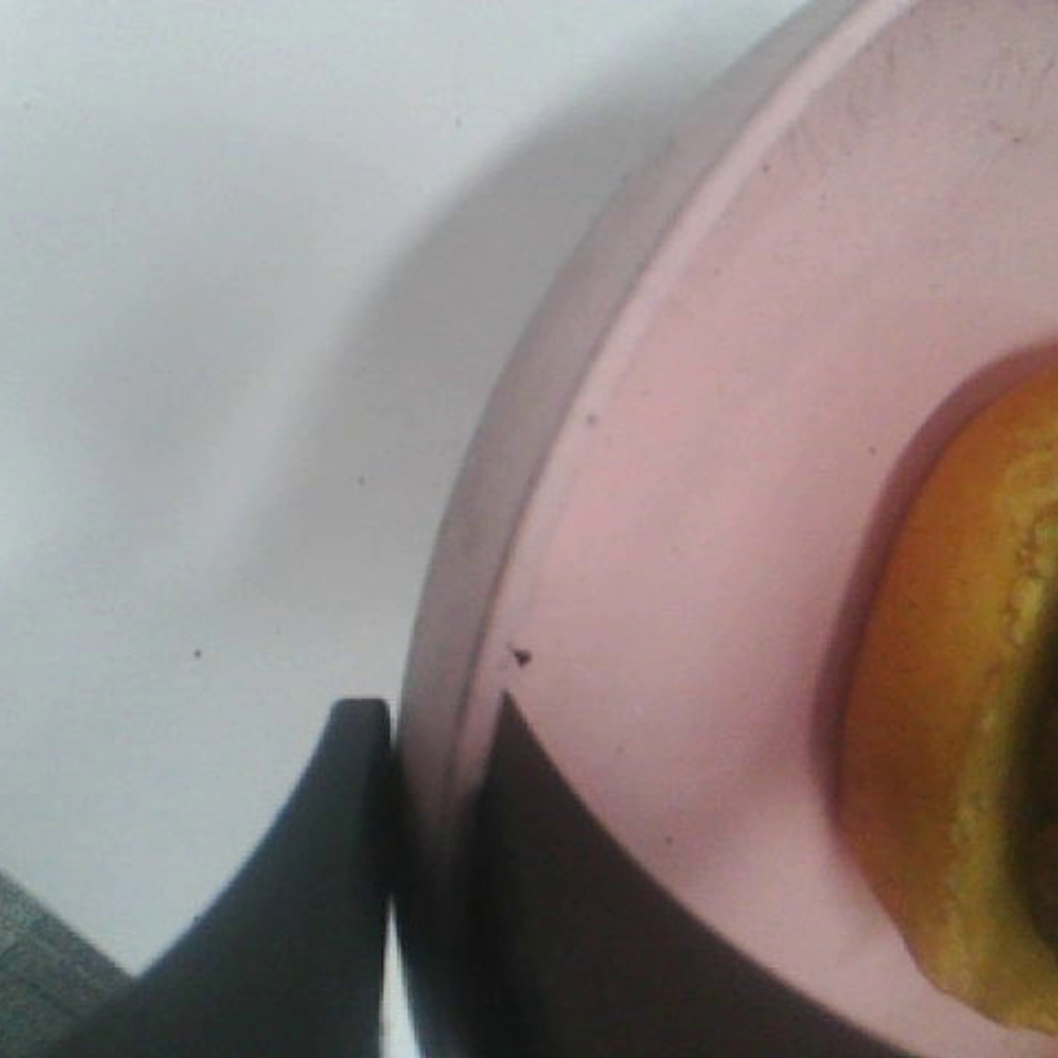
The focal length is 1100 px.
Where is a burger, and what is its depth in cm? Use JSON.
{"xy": [970, 728], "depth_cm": 13.1}
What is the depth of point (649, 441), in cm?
12.0
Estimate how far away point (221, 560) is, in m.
0.195
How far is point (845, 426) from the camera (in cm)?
13.3
